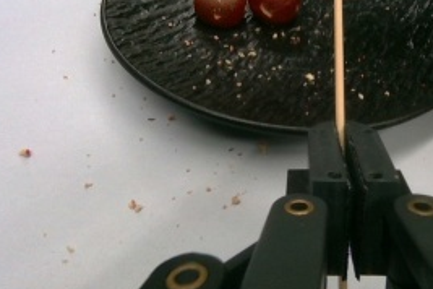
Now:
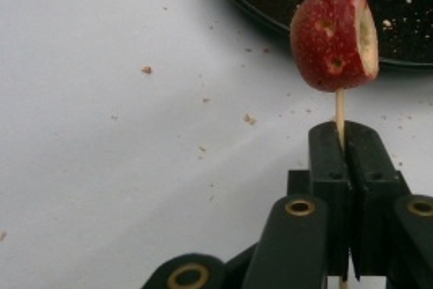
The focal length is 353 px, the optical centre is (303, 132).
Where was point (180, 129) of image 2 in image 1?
[50, 225]
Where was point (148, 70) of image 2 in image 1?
[26, 154]
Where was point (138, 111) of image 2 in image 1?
[3, 206]
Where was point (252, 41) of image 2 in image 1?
[157, 108]
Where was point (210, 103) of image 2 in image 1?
[92, 188]
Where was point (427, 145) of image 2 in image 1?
hidden
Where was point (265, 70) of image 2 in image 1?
[165, 142]
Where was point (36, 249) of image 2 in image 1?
out of view
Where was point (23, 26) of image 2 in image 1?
out of view
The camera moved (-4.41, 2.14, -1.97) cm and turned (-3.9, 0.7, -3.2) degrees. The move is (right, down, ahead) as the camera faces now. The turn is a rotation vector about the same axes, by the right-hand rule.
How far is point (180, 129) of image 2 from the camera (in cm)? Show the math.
Match in image 1: (50, 225)
Lens distortion: small
With the camera's turn undone = (50, 225) rotated by (3.9, -0.7, 3.2) degrees = (43, 186)
Shift in x = 43 - 180 = -137 px
Pixels from centre = 43 - 303 = -260 px
Depth = (focal length * move right - pixels from centre * move ahead) / shift = (353 * (-4.41) - (-260) * (-1.97)) / (-137) = (-1556.73 - 512.2) / (-137) = -2068.93 / (-137) = 15.1 cm
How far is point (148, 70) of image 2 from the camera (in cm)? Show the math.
Match in image 1: (26, 154)
Lens distortion: small
With the camera's turn undone = (26, 154) rotated by (3.9, -0.7, 3.2) degrees = (19, 114)
Shift in x = 19 - 148 = -129 px
Pixels from centre = 19 - 303 = -284 px
Depth = (focal length * move right - pixels from centre * move ahead) / shift = (353 * (-4.41) - (-284) * (-1.97)) / (-129) = (-1556.73 - 559.48) / (-129) = -2116.21 / (-129) = 16.4 cm
